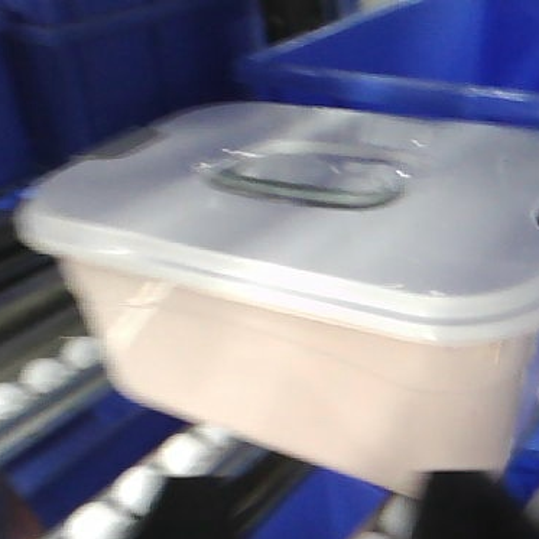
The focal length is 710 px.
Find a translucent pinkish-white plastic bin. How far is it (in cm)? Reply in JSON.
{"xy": [317, 304], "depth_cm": 32.2}
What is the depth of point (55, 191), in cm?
41.5
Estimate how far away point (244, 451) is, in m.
0.492
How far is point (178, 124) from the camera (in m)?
0.507
